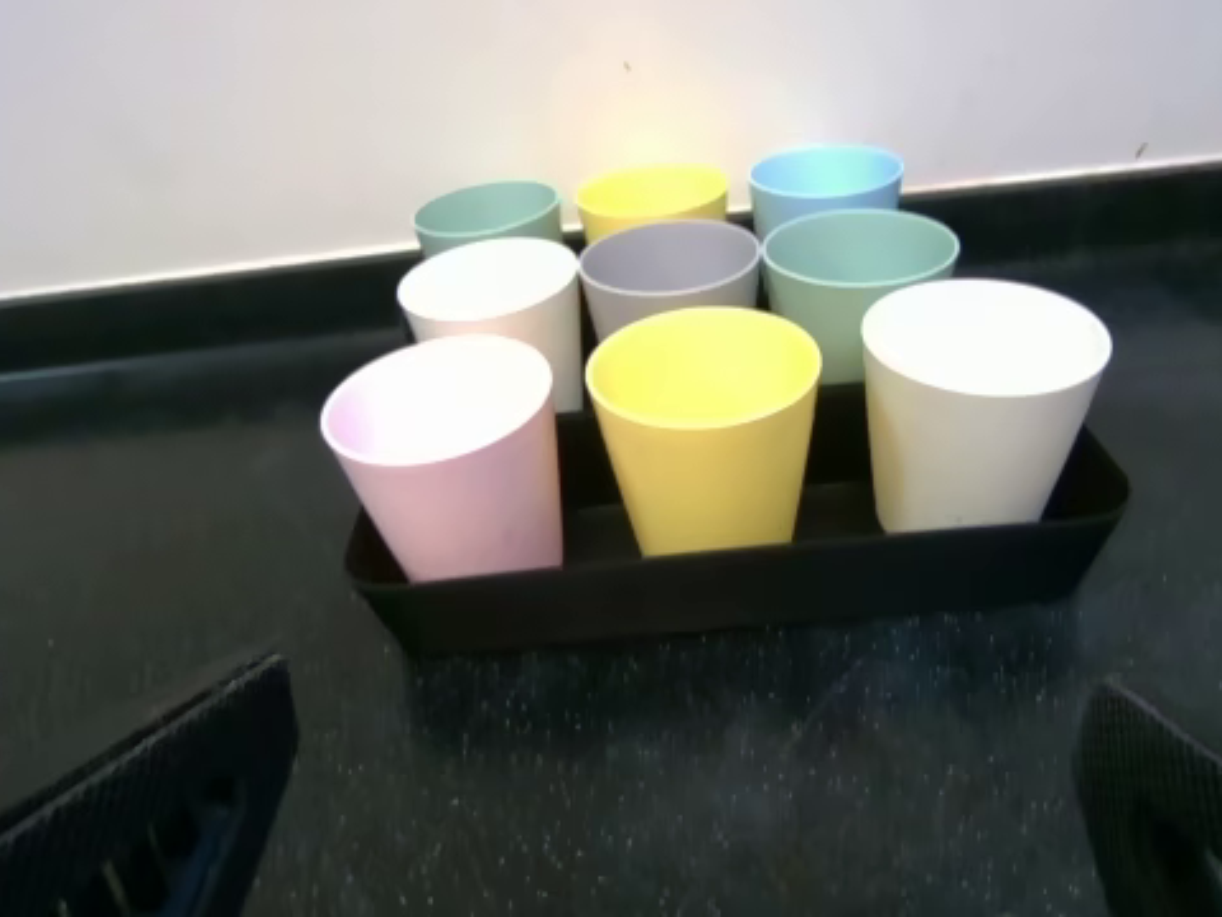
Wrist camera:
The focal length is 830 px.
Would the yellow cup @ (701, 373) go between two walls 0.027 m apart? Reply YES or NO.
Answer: NO.
